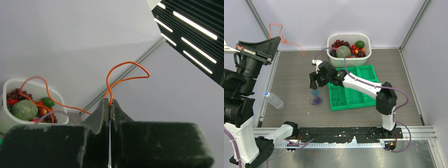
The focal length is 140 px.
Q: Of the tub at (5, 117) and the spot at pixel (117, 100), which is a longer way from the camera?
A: the spot at pixel (117, 100)
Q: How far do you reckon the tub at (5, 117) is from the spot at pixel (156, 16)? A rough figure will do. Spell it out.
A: four hundred eight centimetres
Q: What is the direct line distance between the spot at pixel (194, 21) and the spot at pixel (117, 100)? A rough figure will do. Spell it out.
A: two hundred sixty-six centimetres
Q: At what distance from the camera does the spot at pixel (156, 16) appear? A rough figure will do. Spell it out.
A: three hundred seventy-two centimetres
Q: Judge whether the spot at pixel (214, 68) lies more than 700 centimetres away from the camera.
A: no
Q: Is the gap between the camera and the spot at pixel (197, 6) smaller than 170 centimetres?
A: no
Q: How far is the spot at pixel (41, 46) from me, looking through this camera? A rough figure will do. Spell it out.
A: sixty-seven centimetres
